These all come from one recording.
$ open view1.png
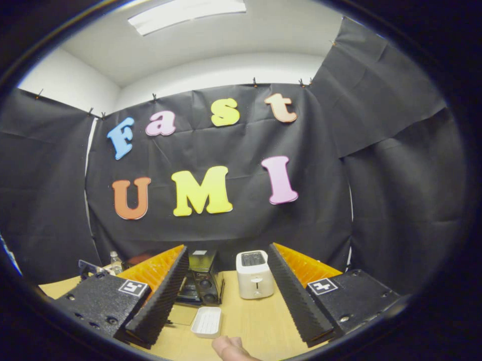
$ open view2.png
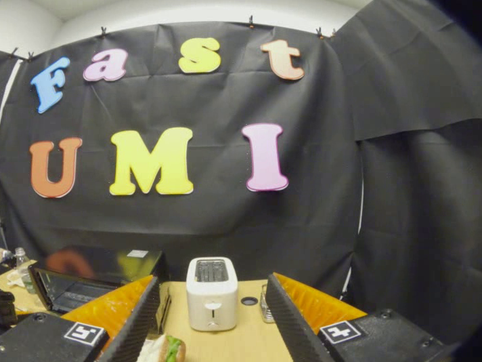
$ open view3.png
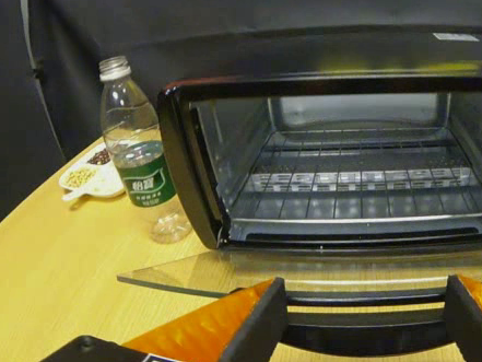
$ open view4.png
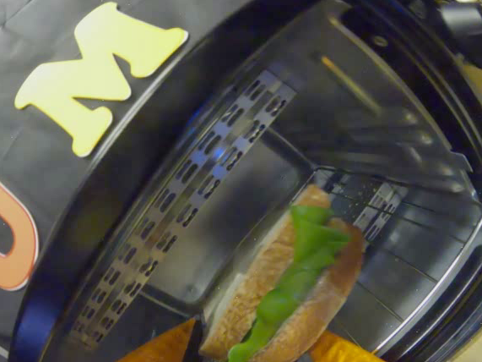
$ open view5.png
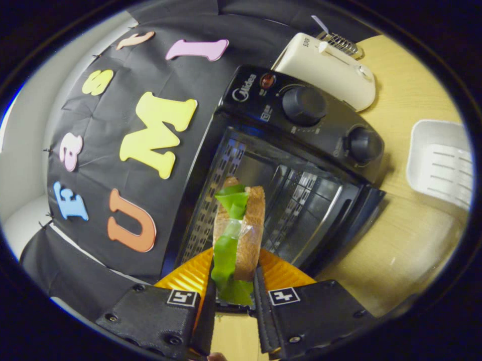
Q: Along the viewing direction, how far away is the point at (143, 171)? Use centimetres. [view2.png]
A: The depth of the point at (143, 171) is 78.7 cm.
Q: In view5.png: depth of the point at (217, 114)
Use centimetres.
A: From where the picture was taken, the point at (217, 114) is about 10.7 cm away.
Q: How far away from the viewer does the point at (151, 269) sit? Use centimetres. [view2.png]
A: The depth at the point at (151, 269) is 43.4 cm.
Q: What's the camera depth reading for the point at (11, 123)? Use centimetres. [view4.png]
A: The point at (11, 123) is at a depth of 43.2 cm.
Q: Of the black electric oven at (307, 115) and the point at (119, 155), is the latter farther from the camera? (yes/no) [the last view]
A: yes
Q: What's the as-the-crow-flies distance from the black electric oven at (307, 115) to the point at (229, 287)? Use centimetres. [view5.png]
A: Between the black electric oven at (307, 115) and the point at (229, 287), the distance is 15.1 cm.
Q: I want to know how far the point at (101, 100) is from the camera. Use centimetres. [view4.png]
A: From where the picture was taken, the point at (101, 100) is about 46.4 cm away.
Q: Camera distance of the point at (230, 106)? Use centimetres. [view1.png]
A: Looking through the camera, the point at (230, 106) is about 102.3 cm away.
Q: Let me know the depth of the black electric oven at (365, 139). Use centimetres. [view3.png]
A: The black electric oven at (365, 139) sits 41.5 cm from the camera.
